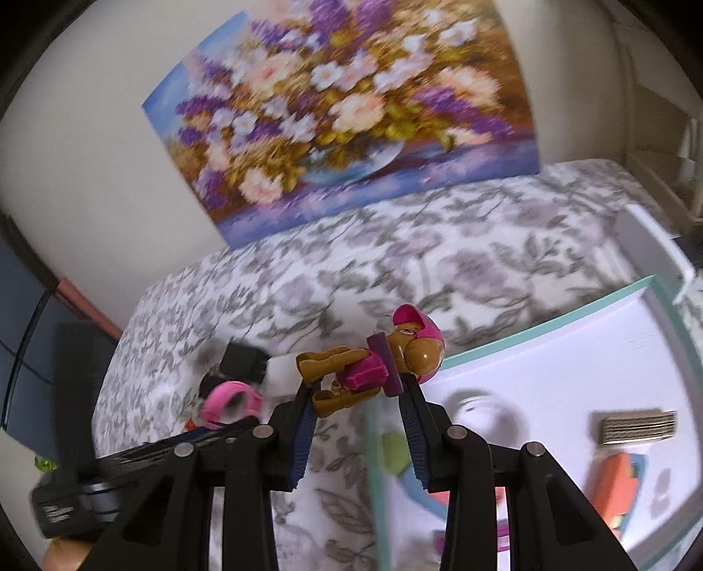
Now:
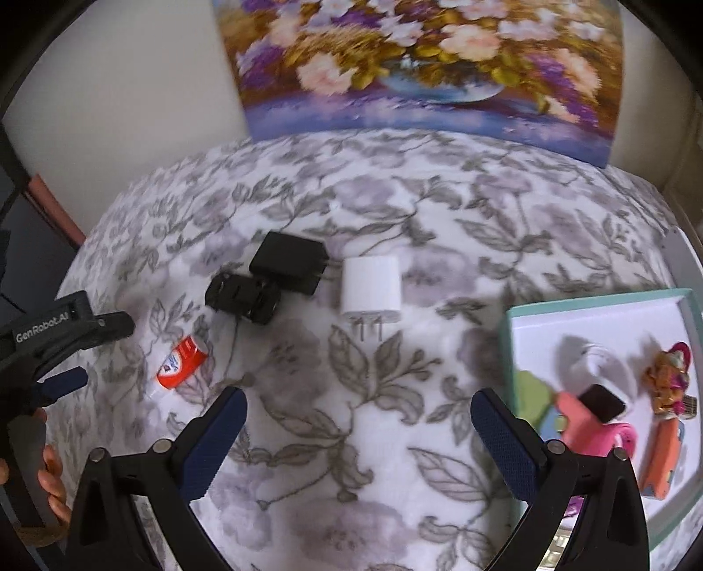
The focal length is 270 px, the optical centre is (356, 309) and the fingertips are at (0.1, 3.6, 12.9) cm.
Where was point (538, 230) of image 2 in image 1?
[439, 287]
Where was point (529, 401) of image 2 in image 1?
[396, 455]
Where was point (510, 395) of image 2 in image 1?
[368, 459]
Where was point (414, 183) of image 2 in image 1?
[328, 277]
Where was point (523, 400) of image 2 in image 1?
[387, 456]
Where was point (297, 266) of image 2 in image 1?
[243, 369]
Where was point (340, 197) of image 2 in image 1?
[278, 303]
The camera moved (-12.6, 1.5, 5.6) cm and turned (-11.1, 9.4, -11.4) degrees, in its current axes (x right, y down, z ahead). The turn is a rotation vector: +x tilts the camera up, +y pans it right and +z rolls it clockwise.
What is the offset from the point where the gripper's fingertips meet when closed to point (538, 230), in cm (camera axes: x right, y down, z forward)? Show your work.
Match in image 1: (439, 287)
Lens distortion: too large to triangulate
Depth by eye ≈ 20.7 cm
Right of the camera ≈ 17.4 cm
Down from the camera ≈ -7.5 cm
From the fingertips = (right, down, depth) - fingertips = (17.4, -7.5, 20.7) - (0.1, 3.6, 12.9) = (17.3, -11.1, 7.8) cm
Would closing now pinch that exact spot? no
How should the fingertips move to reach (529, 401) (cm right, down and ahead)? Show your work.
Match in image 1: (396, 455)
Lens distortion: too large to triangulate
Depth by eye ≈ 13.4 cm
Right of the camera ≈ 10.6 cm
Down from the camera ≈ 5.7 cm
From the fingertips = (right, down, depth) - fingertips = (10.6, 5.7, 13.4) - (0.1, 3.6, 12.9) = (10.5, 2.1, 0.5) cm
Would closing now pinch that exact spot? no
